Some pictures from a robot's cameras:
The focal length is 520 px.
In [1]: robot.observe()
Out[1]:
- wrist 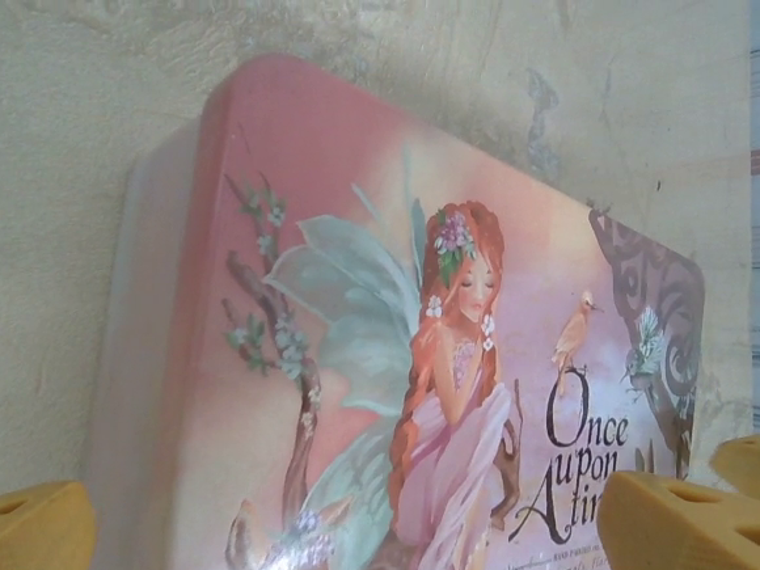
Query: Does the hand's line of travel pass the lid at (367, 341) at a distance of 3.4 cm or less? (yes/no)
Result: Yes.
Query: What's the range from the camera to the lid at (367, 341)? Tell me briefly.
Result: Looks like 11.9 cm.
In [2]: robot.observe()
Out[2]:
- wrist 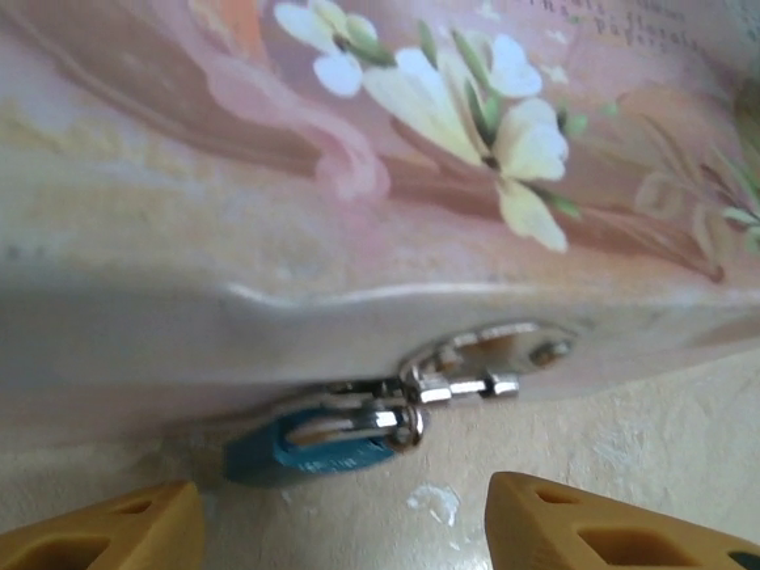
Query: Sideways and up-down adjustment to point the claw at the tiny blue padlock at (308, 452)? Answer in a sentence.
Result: The move is 0.7 cm to the left and 1.2 cm up.
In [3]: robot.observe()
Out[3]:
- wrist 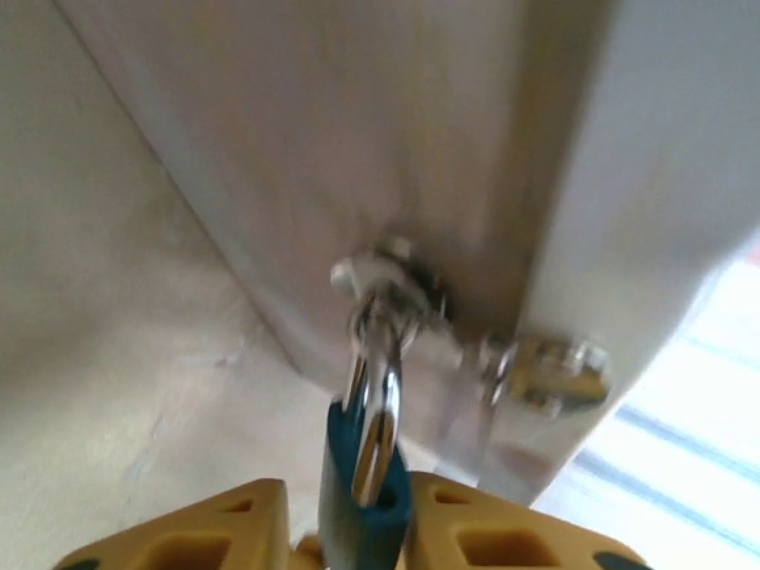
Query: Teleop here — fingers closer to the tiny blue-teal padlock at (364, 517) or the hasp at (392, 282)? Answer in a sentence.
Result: The tiny blue-teal padlock — that one's closer.
